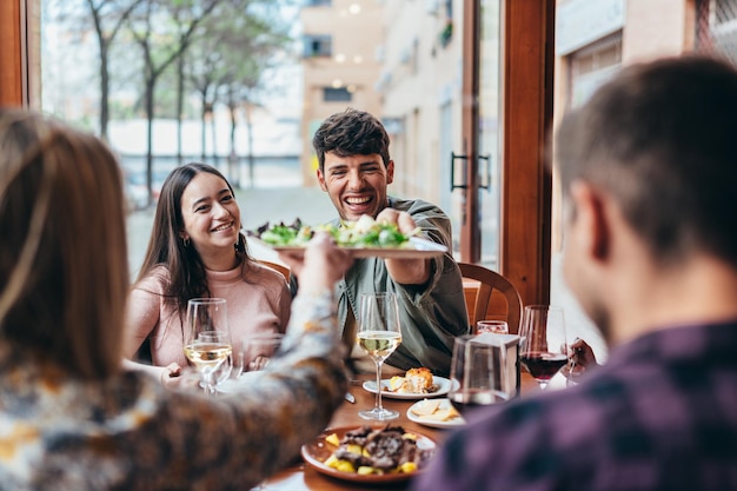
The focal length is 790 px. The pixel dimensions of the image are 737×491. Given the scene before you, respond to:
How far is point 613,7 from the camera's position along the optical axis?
8.09 meters

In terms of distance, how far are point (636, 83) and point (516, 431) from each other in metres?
0.35

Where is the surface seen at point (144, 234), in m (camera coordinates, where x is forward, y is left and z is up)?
(4.73, 1.35, 0.06)

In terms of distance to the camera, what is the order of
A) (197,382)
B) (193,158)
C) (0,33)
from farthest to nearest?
(193,158) → (0,33) → (197,382)

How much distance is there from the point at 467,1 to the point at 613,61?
17.5 ft

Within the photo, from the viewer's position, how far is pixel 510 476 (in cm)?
68

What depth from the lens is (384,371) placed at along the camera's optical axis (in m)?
2.03

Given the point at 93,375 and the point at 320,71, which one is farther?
the point at 320,71

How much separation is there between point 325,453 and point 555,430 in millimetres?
784

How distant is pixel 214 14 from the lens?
18.3 ft

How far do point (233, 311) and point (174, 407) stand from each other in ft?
4.82

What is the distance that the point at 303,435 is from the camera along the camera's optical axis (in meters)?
1.00

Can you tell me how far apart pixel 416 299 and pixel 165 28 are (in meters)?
4.02

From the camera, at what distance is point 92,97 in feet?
16.3

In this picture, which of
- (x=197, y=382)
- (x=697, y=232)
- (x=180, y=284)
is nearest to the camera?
(x=697, y=232)

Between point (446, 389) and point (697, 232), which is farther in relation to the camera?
point (446, 389)

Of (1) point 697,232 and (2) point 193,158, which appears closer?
(1) point 697,232

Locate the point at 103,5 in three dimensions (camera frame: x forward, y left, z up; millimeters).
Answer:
(4891, 1654, 1496)

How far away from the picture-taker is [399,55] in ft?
24.4

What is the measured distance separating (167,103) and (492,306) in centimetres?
318

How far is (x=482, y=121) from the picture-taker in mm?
3895

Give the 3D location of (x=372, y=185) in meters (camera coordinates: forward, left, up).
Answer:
(2.51, -0.01, 0.19)

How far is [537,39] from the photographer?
3527 mm
